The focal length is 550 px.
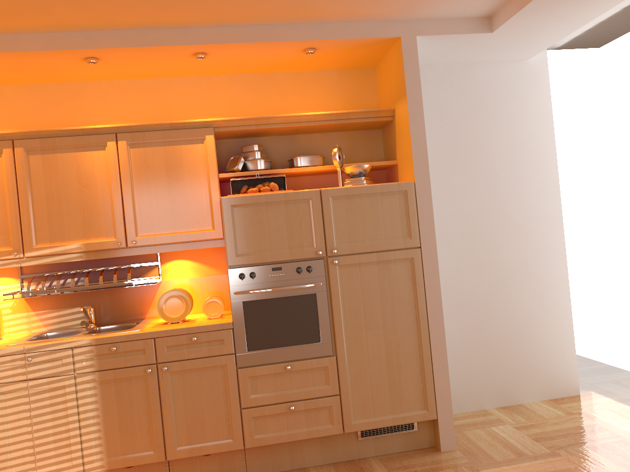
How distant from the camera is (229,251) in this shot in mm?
3213

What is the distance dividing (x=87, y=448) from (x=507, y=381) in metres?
2.92

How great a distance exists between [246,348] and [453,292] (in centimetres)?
167

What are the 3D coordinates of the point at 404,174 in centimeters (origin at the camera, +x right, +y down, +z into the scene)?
(59, -41, 358)

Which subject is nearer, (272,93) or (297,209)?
(297,209)

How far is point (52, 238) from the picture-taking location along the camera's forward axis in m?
3.32

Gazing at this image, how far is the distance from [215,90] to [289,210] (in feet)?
3.75

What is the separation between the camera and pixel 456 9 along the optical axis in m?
3.31

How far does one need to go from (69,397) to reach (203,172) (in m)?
1.53

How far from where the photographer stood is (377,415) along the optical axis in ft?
11.0

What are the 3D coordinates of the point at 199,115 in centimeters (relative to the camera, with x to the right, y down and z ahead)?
(-80, -84, 379)

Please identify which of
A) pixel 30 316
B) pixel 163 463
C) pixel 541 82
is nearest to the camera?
pixel 163 463

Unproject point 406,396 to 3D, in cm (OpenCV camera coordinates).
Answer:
(57, 100, 338)

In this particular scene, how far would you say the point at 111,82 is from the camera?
3701 millimetres

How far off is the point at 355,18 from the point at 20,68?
6.73 feet

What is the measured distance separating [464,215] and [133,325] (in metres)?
2.47

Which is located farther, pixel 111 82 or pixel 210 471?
pixel 111 82

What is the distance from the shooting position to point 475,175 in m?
4.10

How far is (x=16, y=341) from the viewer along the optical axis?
3197 mm

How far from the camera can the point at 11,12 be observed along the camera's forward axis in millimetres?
2785

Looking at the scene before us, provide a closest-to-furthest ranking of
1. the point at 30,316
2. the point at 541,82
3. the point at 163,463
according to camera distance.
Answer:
the point at 163,463, the point at 30,316, the point at 541,82

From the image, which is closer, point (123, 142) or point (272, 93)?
point (123, 142)

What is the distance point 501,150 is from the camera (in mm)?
4131
